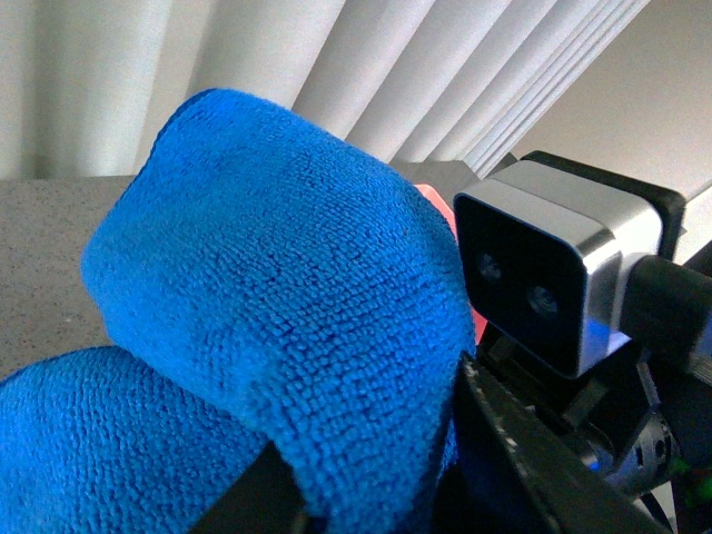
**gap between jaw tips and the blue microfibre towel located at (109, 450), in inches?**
2.6 in

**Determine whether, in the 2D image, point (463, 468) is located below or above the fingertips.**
below

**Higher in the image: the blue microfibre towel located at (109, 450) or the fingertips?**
the fingertips

